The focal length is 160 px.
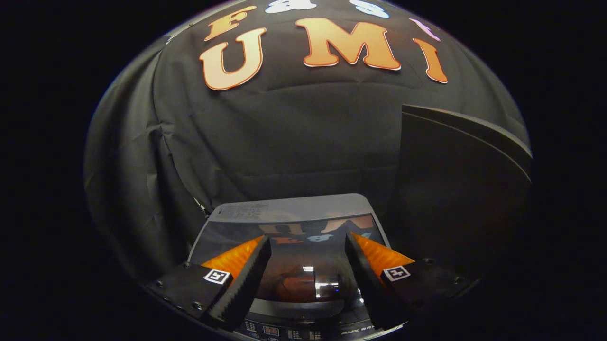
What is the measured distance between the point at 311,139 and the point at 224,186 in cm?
56.7

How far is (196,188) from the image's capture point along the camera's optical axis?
0.69 m

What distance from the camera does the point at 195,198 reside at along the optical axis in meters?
0.71

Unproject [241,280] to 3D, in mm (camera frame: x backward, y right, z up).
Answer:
(-67, -40, -72)

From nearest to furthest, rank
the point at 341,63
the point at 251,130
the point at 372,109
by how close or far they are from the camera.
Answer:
the point at 341,63, the point at 372,109, the point at 251,130

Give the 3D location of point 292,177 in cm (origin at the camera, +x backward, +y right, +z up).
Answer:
(-69.9, -6.7, -0.6)

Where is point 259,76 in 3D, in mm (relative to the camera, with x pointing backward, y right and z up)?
(-447, -181, 430)

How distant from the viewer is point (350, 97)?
0.48m

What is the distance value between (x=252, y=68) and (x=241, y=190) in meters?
0.68

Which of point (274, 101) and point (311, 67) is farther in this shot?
point (274, 101)

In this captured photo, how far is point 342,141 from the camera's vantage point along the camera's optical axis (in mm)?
586

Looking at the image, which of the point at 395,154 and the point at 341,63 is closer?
the point at 341,63

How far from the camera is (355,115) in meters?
0.52

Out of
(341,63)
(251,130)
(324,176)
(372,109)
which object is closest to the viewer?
(341,63)

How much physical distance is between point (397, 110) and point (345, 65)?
0.915ft

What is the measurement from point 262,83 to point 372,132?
1.556 feet

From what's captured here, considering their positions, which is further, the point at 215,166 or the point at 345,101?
the point at 215,166

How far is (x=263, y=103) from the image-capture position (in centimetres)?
51.5

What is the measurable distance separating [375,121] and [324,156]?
0.27 metres

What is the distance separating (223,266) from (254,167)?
25.64 inches

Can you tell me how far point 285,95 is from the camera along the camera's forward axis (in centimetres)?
49.4

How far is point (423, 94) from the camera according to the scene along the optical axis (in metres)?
0.42

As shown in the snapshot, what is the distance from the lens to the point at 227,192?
79.7 centimetres
